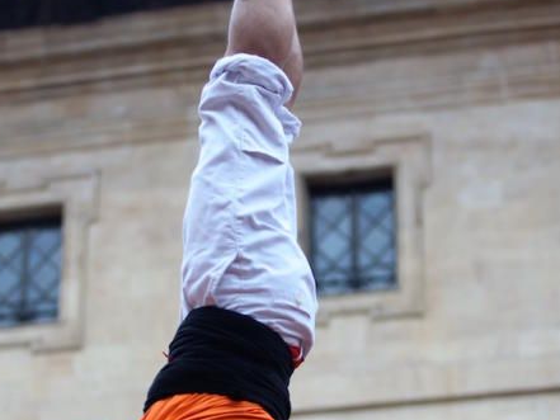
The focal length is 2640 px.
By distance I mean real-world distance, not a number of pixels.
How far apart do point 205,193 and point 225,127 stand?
8.6 inches

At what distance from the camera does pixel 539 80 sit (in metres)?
18.3

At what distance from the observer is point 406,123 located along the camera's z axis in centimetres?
1839

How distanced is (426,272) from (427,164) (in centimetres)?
83

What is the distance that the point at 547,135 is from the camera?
18.1 m

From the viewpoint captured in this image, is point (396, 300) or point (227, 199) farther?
point (396, 300)

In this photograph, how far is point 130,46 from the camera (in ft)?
62.9

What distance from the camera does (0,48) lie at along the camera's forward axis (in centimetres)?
1954

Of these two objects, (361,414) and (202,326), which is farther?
(361,414)

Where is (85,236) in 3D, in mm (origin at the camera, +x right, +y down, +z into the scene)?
(-1365, 187, 18526)

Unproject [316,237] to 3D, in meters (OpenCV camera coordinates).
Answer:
(0.25, 0.19, 18.21)

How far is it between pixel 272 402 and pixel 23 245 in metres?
12.1

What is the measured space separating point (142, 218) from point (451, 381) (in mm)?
2617

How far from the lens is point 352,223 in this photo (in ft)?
59.8

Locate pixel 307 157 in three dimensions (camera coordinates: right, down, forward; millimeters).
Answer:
(194, -362, 18369)

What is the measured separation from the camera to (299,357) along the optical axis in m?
7.18

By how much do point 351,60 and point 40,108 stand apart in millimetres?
2375

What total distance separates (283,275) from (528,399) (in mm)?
10259

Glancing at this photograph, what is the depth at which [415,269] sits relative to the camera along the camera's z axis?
1775 cm

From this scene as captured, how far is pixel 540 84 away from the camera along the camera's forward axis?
18258mm

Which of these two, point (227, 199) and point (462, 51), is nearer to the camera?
point (227, 199)
